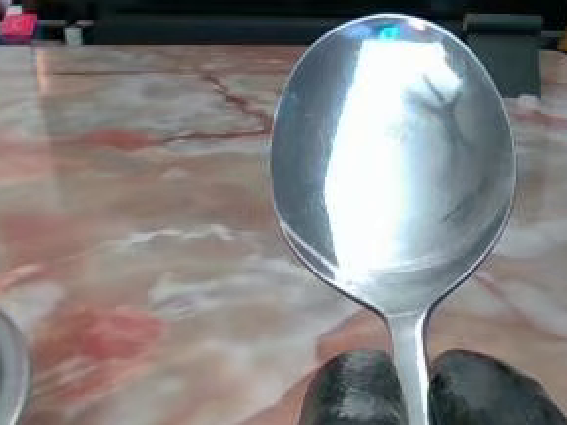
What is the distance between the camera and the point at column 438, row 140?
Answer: about 0.126 meters
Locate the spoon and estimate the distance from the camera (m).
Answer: column 390, row 154, 0.127 meters
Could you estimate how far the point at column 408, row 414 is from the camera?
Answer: about 0.089 meters
